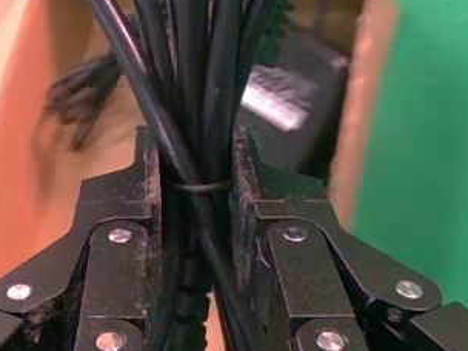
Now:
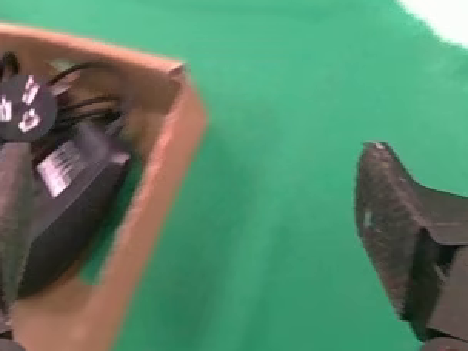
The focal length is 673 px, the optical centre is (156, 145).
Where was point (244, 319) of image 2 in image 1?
out of view
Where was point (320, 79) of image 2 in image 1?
out of view
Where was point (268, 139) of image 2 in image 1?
out of view
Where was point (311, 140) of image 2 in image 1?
out of view
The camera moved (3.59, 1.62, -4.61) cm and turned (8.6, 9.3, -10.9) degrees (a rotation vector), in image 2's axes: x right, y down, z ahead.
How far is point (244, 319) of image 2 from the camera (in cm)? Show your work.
In image 1: out of view, so can't triangulate
Estimated depth: about 31.2 cm
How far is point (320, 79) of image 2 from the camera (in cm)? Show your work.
In image 1: out of view, so can't triangulate
Estimated depth: about 35.6 cm
